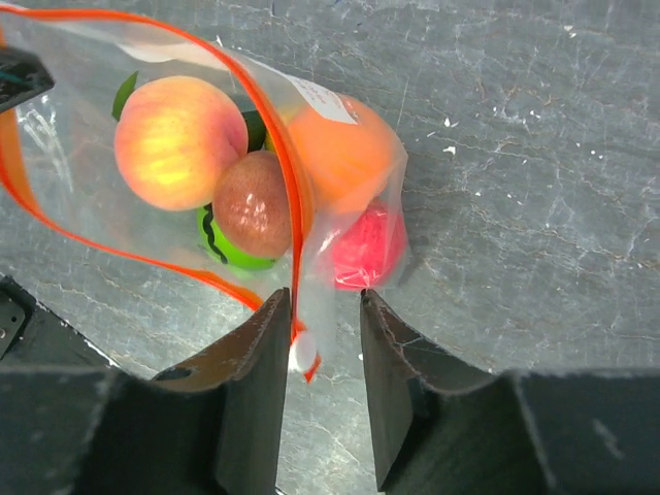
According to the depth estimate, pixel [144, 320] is 40.1 cm from the camera.
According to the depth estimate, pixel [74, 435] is 3.1 cm from the camera.
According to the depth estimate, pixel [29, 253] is 42.5 cm from the camera.
